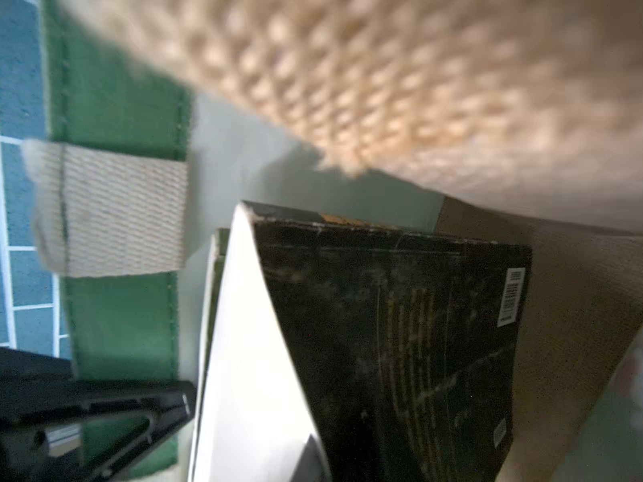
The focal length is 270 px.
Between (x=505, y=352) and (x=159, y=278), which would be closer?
(x=159, y=278)

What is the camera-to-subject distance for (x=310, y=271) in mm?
70

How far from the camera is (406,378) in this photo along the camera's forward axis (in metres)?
0.095

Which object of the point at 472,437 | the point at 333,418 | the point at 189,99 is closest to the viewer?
the point at 333,418

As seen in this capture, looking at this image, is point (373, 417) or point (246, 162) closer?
point (373, 417)

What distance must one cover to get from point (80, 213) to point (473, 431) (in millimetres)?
187

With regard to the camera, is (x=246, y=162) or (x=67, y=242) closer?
(x=67, y=242)

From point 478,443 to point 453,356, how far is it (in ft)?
0.210

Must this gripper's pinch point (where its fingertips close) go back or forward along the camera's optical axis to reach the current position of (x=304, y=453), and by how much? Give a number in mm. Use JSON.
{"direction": "back", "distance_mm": 26}

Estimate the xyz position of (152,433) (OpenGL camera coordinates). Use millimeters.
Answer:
(-65, -70, -111)

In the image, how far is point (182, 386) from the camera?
0.119 metres

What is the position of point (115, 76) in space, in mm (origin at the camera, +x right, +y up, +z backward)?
(-58, 43, -84)

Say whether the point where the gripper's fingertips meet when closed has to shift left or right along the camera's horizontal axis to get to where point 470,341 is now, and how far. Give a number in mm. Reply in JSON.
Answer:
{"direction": "right", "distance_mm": 63}

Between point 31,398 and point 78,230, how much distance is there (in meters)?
0.050

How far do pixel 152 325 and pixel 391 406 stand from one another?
9.5cm

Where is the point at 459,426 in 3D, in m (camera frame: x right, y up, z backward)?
(0.067, -0.083, -0.122)

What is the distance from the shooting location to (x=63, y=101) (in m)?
0.081

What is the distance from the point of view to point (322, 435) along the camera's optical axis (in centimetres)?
7.3

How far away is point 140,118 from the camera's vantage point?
0.090 meters

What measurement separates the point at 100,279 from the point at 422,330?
115mm

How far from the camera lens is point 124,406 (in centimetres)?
10.4

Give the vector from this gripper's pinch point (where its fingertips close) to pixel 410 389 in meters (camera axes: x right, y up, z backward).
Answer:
(0.023, 0.002, -0.003)

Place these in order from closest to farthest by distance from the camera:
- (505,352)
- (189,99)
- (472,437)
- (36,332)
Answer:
1. (189,99)
2. (472,437)
3. (505,352)
4. (36,332)

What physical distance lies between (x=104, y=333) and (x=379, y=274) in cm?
10.2

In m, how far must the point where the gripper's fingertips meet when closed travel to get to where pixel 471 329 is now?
0.071

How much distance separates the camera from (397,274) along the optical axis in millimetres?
88

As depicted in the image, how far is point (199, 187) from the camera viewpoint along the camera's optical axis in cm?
10.6
